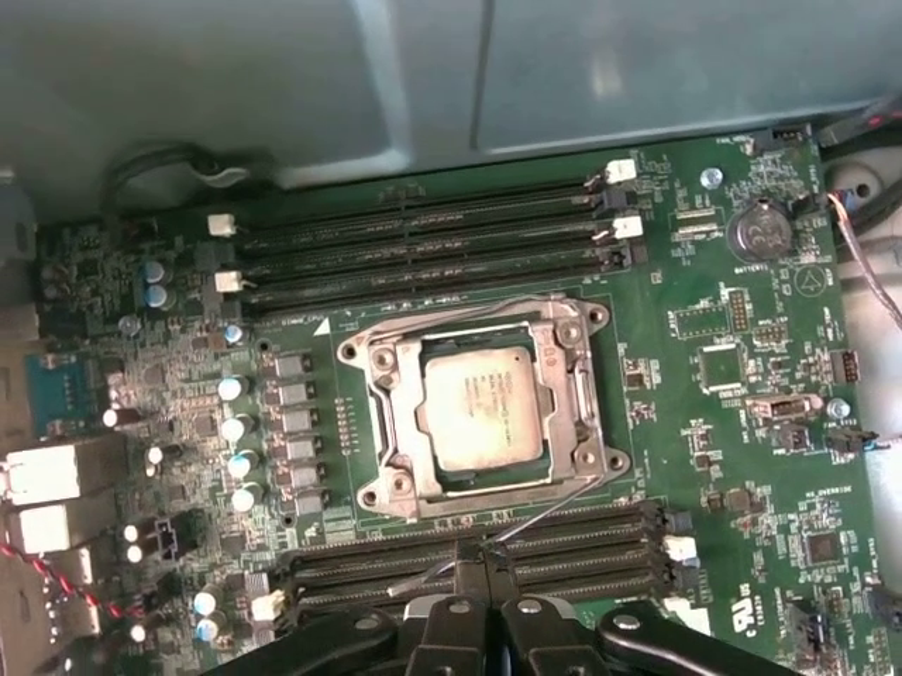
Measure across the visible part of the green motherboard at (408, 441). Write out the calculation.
Physical size ~ 27.8 cm
Edge pixels: (130, 467), (854, 400)
Size in pixels = sqrt((854 - 130)**2 + (467 - 400)**2) = 727 px
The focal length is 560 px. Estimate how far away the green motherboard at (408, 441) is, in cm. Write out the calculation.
Distance from the camera = focal length * physical size / size in pixels = 560 * 27.8 / 727 = 21.4 cm
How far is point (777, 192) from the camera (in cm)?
21.4
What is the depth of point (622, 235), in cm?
19.5
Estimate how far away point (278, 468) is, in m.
0.210
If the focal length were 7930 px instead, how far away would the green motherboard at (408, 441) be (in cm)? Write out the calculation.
Distance from the camera = focal length * physical size / size in pixels = 7930 * 27.8 / 727 = 303.2 cm
